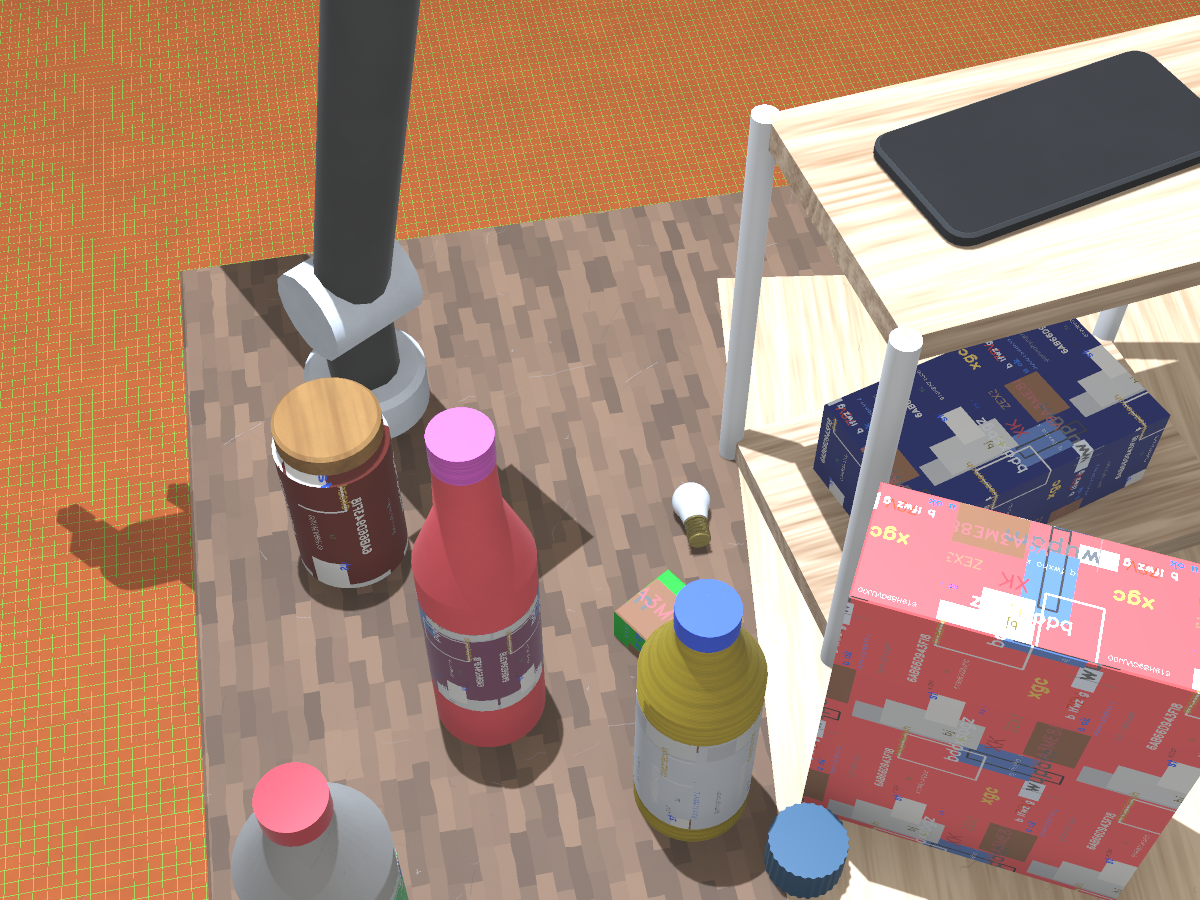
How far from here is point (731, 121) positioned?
7.128 ft

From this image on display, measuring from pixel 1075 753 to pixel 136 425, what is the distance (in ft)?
4.586

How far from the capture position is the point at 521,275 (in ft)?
3.407

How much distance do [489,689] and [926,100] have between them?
1.186 feet

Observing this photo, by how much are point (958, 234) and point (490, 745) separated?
363 mm

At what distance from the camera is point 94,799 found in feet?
5.041

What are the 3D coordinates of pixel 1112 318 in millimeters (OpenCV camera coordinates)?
(321, -82, 961)

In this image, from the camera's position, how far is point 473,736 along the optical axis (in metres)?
0.814

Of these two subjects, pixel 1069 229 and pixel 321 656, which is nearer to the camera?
pixel 1069 229

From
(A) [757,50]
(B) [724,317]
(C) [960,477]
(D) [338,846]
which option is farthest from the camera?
(A) [757,50]

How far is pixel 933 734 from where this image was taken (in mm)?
700

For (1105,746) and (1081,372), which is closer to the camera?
(1105,746)

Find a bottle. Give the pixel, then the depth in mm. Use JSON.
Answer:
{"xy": [698, 715], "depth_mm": 689}

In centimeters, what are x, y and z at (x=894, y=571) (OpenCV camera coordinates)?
(12.4, 5.1, 64.6)

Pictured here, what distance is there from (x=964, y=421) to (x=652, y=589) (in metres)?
0.198

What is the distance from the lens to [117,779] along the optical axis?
1550mm

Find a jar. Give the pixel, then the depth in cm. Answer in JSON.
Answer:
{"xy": [339, 481], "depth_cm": 80.1}

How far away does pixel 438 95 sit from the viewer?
7.249 feet

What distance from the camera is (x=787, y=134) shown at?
2.389ft
